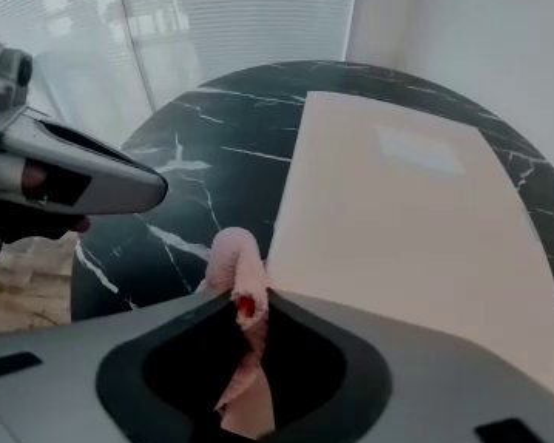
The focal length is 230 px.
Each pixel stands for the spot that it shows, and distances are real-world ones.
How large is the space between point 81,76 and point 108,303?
1347 mm

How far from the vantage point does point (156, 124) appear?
12.48 inches

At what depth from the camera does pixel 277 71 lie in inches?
17.40

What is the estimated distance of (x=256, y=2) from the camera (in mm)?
741

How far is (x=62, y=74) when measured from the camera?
0.767 m

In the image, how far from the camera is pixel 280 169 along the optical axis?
10.67 inches

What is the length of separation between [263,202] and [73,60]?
1.352m

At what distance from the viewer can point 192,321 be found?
78 mm

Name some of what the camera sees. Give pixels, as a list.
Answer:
- pink cloth (230, 264)

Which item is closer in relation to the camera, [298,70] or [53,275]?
[298,70]

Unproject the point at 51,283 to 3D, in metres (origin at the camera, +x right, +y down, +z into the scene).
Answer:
(-1.140, 0.380, 0.905)

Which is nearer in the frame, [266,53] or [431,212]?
[431,212]

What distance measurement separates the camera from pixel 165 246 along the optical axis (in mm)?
206

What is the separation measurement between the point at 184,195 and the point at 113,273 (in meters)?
0.108

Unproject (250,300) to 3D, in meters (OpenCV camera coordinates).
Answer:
(-0.010, 0.033, 0.097)

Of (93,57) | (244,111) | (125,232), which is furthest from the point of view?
(93,57)

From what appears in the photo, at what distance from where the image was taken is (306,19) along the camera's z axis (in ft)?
2.745

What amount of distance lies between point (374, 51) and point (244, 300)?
53.84 inches
